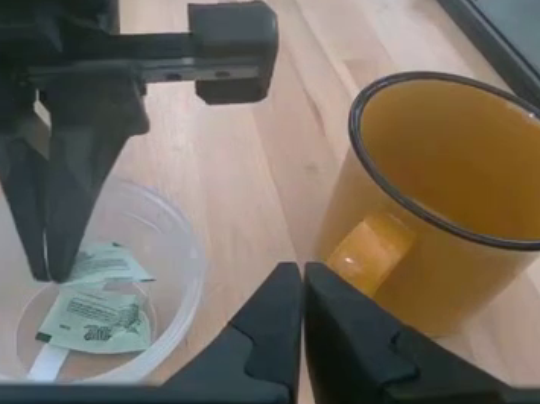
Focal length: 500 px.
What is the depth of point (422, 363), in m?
0.065
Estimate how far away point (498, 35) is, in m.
0.464
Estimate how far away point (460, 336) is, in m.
0.264
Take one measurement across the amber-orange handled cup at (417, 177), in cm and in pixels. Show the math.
True size ≈ 9.0 cm
Opposite edges: (348, 127), (531, 260)
Size in pixels = √((531 − 348)² + (260 − 127)²) = 226 px
